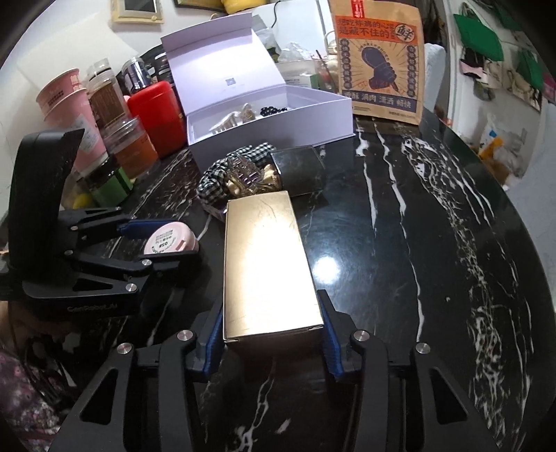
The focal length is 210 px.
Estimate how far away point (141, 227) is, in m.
0.170
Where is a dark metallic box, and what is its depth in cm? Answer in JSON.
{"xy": [300, 170], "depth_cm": 17.3}
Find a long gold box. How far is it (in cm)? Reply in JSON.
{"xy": [263, 250], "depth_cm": 11.5}
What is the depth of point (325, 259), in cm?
14.9
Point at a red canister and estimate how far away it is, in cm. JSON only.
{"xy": [156, 115], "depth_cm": 30.9}
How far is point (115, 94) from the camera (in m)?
0.233
